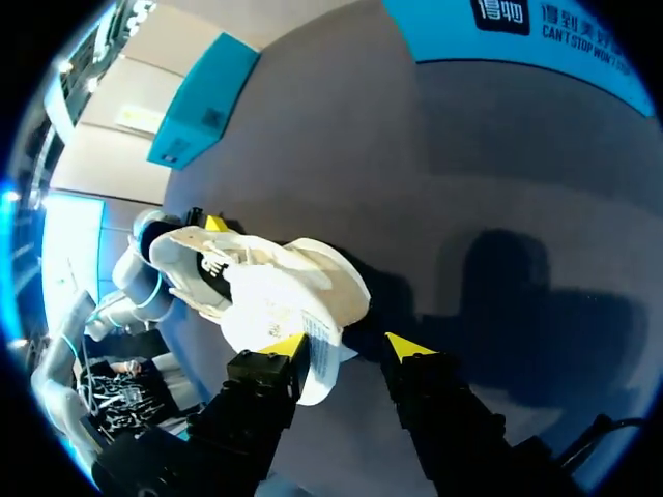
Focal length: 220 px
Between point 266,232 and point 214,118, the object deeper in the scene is point 214,118.
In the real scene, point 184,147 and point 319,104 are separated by 16.2 inches, point to point.
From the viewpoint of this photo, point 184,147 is 15.2 inches away.
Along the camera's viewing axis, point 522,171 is 4.6 inches out.
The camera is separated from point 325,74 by 8.9 inches.
